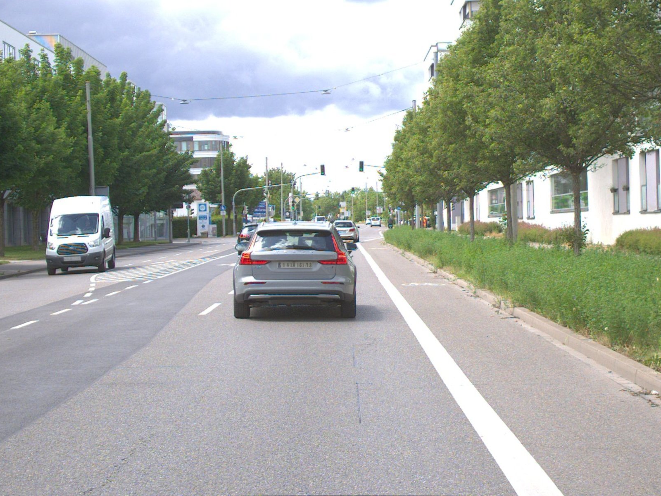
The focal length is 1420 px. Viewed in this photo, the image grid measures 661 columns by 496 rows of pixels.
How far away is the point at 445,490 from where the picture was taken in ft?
26.2

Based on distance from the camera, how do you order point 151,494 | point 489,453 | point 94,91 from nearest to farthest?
point 151,494
point 489,453
point 94,91

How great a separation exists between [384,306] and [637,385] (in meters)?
12.2

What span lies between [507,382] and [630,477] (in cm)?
483

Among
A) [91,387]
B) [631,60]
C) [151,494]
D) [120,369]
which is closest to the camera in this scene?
[151,494]

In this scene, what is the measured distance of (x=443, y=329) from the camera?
19669 millimetres

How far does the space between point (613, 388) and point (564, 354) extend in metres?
3.23

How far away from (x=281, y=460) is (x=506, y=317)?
44.6 ft

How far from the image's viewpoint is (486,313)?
915 inches

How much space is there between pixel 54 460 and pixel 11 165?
49041 mm

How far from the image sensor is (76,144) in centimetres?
7035

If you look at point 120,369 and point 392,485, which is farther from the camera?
point 120,369

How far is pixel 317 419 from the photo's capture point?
10.8 meters

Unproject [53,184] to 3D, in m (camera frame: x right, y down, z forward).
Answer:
(-13.57, -3.06, 69.46)

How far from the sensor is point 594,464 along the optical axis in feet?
29.0

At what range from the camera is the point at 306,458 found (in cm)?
908

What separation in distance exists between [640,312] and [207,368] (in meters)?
4.66

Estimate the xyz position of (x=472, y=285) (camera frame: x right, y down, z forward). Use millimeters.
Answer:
(3160, 824, 31449)

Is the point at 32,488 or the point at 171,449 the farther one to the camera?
the point at 171,449

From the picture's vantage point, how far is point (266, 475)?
8373 mm

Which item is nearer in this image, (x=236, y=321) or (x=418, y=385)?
(x=418, y=385)

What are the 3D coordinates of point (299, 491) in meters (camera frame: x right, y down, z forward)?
(-0.17, 1.34, 7.84)

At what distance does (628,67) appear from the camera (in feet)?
58.2
